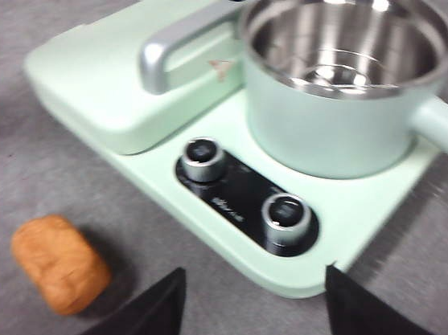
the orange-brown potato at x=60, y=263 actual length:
82 mm
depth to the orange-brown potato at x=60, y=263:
260 mm
